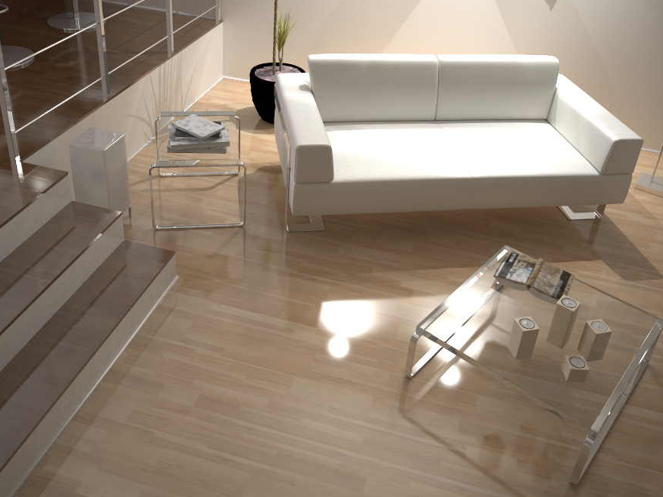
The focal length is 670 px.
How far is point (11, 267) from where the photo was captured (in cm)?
262

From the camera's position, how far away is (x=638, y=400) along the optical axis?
273 centimetres

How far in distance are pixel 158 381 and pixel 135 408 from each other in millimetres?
139

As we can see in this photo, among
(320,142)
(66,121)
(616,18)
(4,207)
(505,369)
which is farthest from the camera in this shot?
(616,18)

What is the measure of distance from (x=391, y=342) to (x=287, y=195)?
912 mm

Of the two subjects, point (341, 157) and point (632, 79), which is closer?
point (341, 157)

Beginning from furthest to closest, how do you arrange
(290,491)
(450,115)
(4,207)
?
(450,115), (4,207), (290,491)

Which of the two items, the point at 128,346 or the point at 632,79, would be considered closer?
the point at 128,346

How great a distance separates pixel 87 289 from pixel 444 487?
5.11ft

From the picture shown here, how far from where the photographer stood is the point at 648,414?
2.68 meters

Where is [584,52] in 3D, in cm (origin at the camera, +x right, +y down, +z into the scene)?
(165, -127, 424)

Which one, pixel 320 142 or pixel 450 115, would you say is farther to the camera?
pixel 450 115

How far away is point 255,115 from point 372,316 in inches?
81.8

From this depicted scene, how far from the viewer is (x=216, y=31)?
471 centimetres

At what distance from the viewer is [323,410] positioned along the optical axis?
2.57 m

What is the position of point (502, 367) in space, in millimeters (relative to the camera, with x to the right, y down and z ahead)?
(604, 414, 2459)

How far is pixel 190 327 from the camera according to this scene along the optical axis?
2858mm

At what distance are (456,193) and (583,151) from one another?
791 millimetres

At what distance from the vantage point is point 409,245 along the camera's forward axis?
3.44 meters

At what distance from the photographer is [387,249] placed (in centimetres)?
339

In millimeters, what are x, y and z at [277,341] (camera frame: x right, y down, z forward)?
(-220, 375, 2832)

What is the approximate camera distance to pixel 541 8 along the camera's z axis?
13.6 ft

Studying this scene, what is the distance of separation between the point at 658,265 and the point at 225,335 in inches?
86.7
